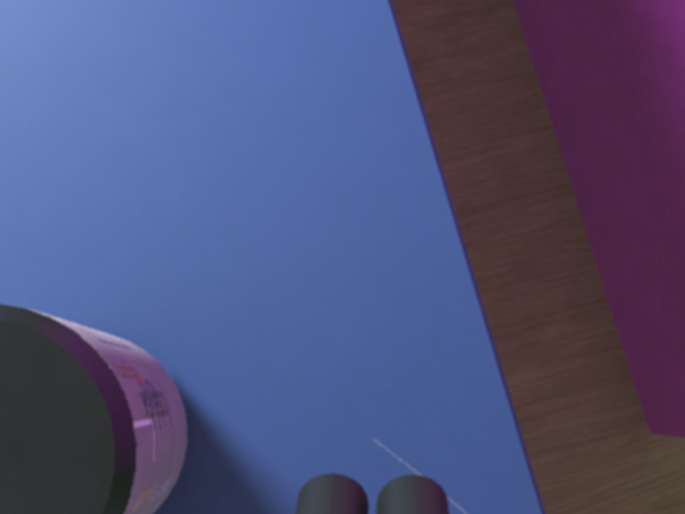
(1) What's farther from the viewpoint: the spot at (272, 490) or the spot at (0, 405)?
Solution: The spot at (272, 490), by depth.
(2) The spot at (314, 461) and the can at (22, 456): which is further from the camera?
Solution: The farther one is the spot at (314, 461).
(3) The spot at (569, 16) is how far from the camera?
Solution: I'd estimate 40.0 in.
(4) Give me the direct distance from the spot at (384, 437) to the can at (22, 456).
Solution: About 5.8 in, straight-line.
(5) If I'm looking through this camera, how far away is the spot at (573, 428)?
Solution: 43.1 in.
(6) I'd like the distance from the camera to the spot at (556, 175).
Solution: Roughly 45.1 in from the viewpoint.
